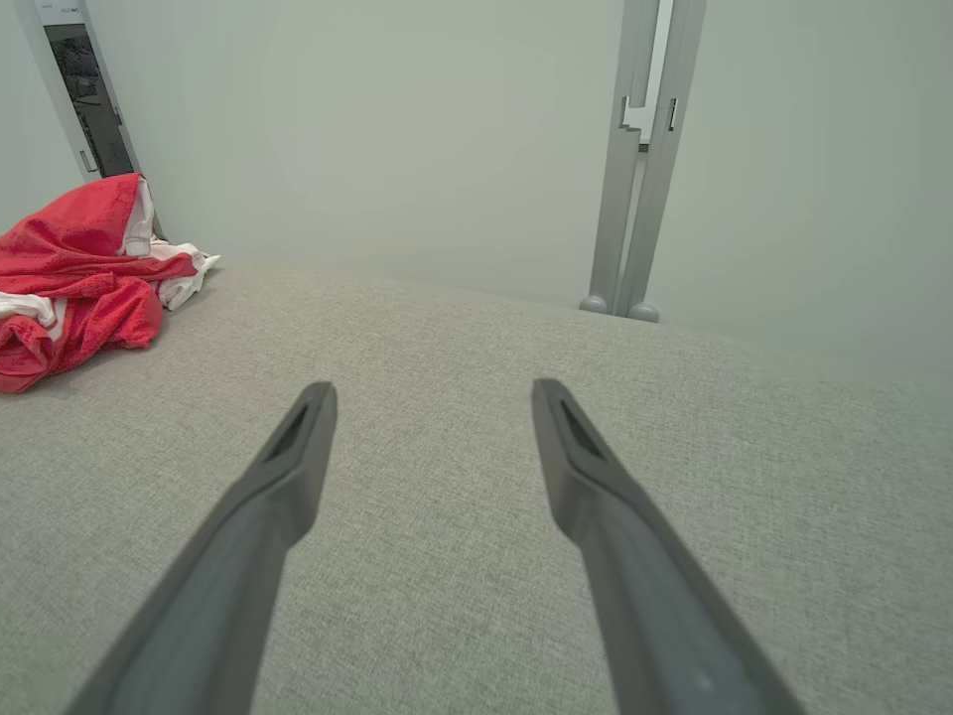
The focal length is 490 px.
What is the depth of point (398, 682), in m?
0.187
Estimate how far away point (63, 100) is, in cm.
76.4
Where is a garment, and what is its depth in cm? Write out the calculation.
Pixel: (64, 283)
Endpoints: (24, 218), (106, 349)
Size in the image = √((106 - 24)² + (349 - 218)²) = 155 px
Physical size ≈ 11.6 cm
Distance from the camera = focal length × physical size / size in the image = 490 × 11.6 / 155 = 36.7 cm
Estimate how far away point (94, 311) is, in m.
0.392
